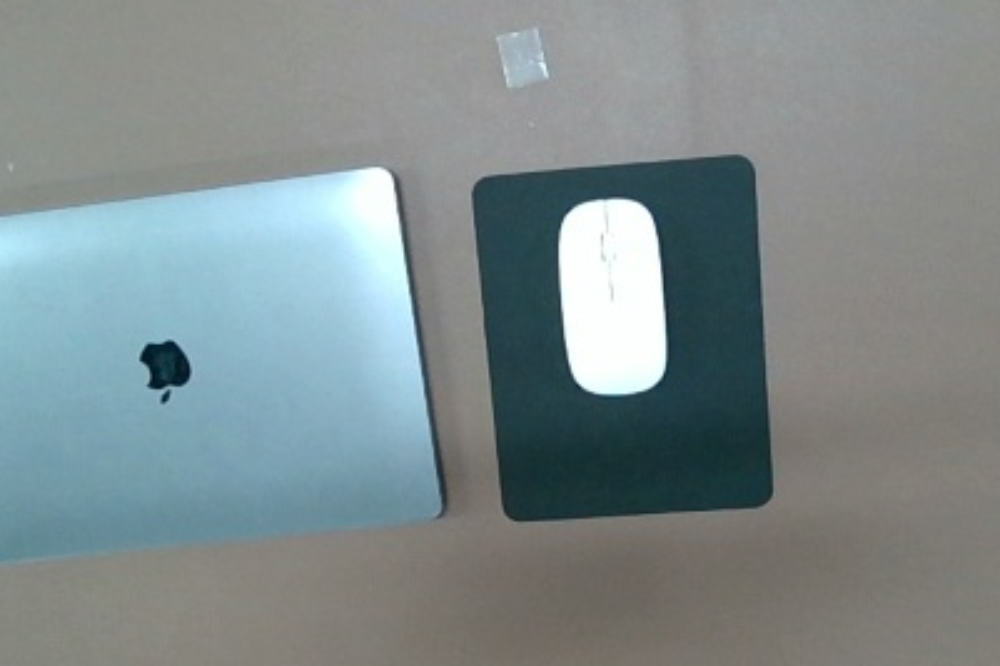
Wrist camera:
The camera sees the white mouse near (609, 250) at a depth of 0.561 m.
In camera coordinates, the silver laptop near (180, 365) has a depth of 0.575 m.
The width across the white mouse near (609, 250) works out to 0.058 m.
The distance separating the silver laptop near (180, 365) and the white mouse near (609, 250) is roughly 0.265 m.
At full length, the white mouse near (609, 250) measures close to 0.114 m.
